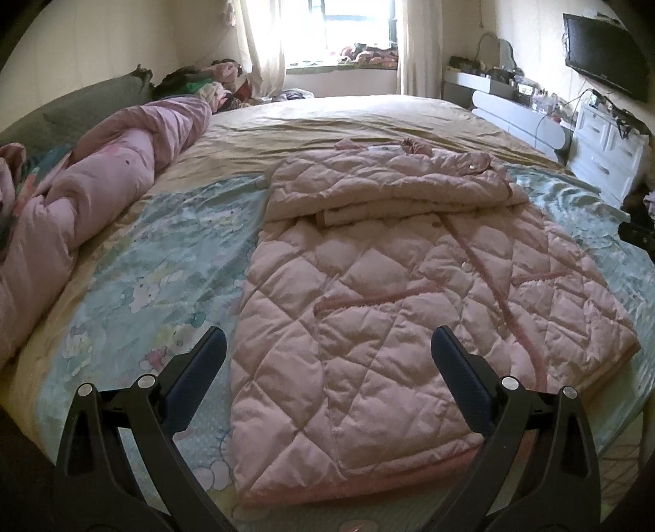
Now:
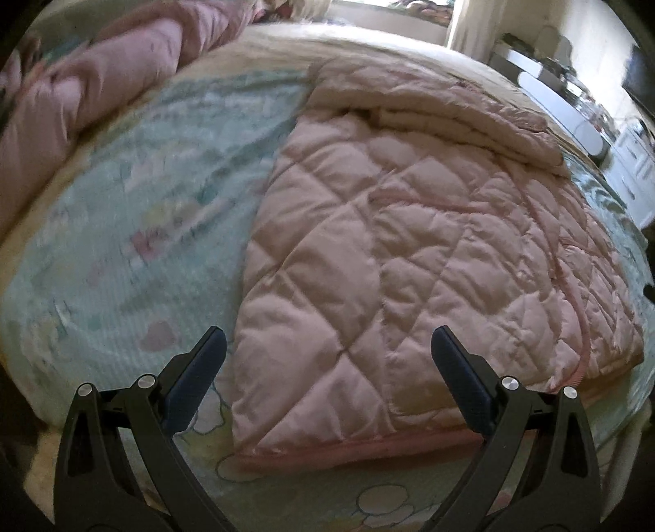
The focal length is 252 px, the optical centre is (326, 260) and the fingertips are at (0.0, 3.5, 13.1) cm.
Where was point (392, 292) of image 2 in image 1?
[333, 385]
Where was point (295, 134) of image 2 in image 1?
[256, 257]
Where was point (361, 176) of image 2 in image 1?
[308, 291]
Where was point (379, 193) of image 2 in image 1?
[322, 304]
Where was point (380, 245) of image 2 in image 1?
[323, 350]
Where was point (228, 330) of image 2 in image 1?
[227, 422]
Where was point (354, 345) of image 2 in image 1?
[307, 425]
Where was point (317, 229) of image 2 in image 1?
[273, 349]
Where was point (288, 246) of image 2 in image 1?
[256, 364]
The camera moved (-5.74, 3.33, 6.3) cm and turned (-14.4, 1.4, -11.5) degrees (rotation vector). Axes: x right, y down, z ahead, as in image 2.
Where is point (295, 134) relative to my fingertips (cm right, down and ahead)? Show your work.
In image 1: (256, 257)
Lens distortion: too large to triangulate
Depth by eye ≈ 24.7 cm
Right of the camera ≈ -3.3 cm
Down from the camera ≈ -13.6 cm
From the fingertips = (right, down, depth) - fingertips = (-3.3, -13.6, 24.7) - (0.0, 3.5, 13.1) = (-3.3, -17.1, 11.6) cm
Between the fingers? no
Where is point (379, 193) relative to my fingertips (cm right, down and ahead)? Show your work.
In image 1: (322, 304)
Lens distortion: small
Without the rotation = (322, 304) rotated by (14.4, -1.4, 11.5) degrees = (314, 238)
Parallax in x = 314 - 379 = -65 px
Pixels from centre = 314 - 326 = -12 px
Depth = (focal length · move right - pixels from centre · move ahead) / parallax = (252 · (-5.74) - (-12) · 6.3) / (-65) = (-1446.48 - (-75.6)) / (-65) = -1370.88 / (-65) = 21.1 cm
Right of the camera ≈ 4.6 cm
Down from the camera ≈ -5.9 cm
From the fingertips = (right, down, depth) - fingertips = (4.6, -5.9, 21.1) - (0.0, 3.5, 13.1) = (4.6, -9.4, 8.0) cm
Between the fingers? no
